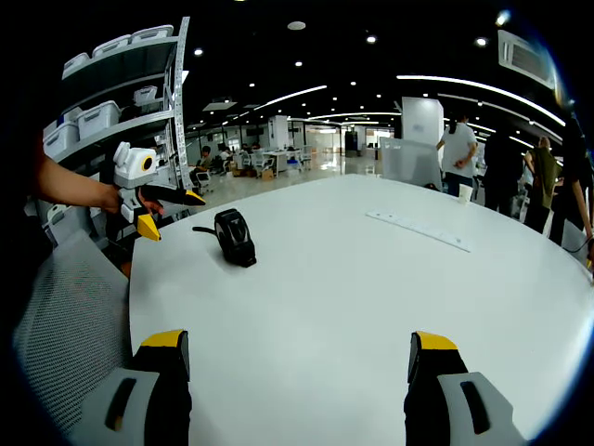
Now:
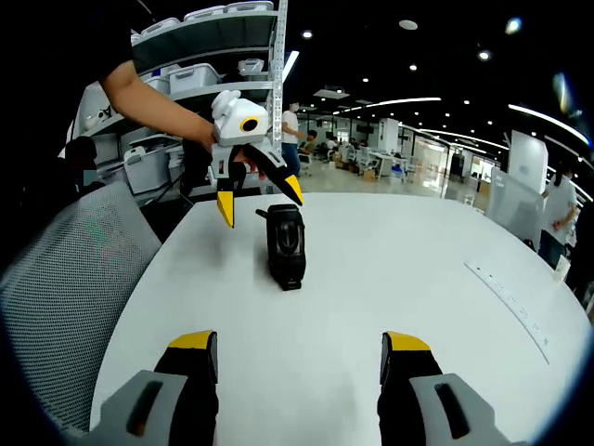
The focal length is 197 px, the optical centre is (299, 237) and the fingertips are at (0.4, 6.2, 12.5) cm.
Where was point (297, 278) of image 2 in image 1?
[252, 255]
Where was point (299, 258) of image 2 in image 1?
[249, 242]
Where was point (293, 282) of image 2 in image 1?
[251, 258]
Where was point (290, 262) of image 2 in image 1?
[244, 246]
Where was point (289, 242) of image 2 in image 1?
[240, 233]
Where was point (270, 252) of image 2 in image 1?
[225, 247]
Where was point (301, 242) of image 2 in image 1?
[246, 231]
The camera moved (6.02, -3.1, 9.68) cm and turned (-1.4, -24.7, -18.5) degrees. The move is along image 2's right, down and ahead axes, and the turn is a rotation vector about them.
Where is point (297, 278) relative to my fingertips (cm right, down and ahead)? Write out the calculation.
In image 1: (252, 255)
Lens distortion: small
With the camera's turn undone = (252, 255) rotated by (1.4, 24.7, 18.5) degrees = (334, 248)
Parallax in x = 334 − 297 = 37 px
Pixels from centre = 334 − 299 = 35 px
Depth = (focal length × move right − pixels from centre × move ahead) / parallax = (197 × 6.02 − 35 × 9.68) / 37 = (1185.94 − 338.8) / 37 = 847.14 / 37 = 22.9 cm
Right of the camera = (x − centre x) × depth / focal length = (297 − 299) × 22.9 / 197 = -0.2 cm
Down from the camera = (y − centre y) × depth / focal length = (278 − 237) × 22.9 / 197 = 4.8 cm
From the fingertips = (right, down, depth) − fingertips = (-0.2, 4.8, 22.9) − (0.4, 6.2, 12.5) = (-0.6, -1.4, 10.4) cm
Between the fingers? no
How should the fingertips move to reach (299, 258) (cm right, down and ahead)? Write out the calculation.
In image 1: (249, 242)
Lens distortion: small
With the camera's turn undone = (249, 242) rotated by (1.4, 24.7, 18.5) degrees = (336, 235)
Parallax in x = 336 − 299 = 37 px
Pixels from centre = 336 − 299 = 37 px
Depth = (focal length × move right − pixels from centre × move ahead) / parallax = (197 × 6.02 − 37 × 9.68) / 37 = (1185.94 − 358.16) / 37 = 827.78 / 37 = 22.4 cm
Right of the camera = (x − centre x) × depth / focal length = (299 − 299) × 22.4 / 197 = 0.0 cm
Down from the camera = (y − centre y) × depth / focal length = (258 − 237) × 22.4 / 197 = 2.4 cm
From the fingertips = (right, down, depth) − fingertips = (0.0, 2.4, 22.4) − (0.4, 6.2, 12.5) = (-0.4, -3.8, 9.9) cm
Between the fingers? no
